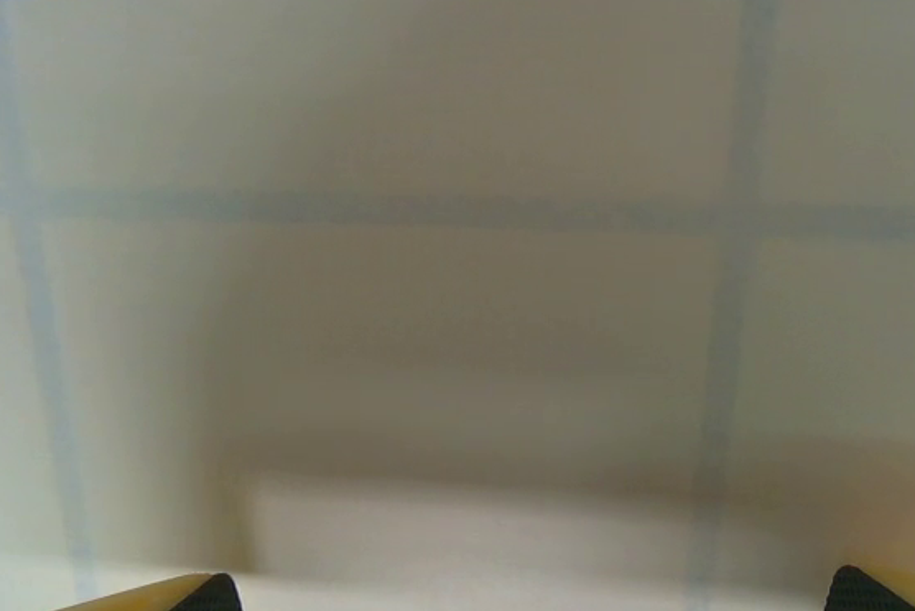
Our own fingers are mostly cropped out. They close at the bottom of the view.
gripper axis vs the sheet near (486, 290): inside 27 mm?
A. Yes
B. No
B
Give me the range from the camera to the sheet near (486, 290).
A. 90 mm
B. 126 mm
A
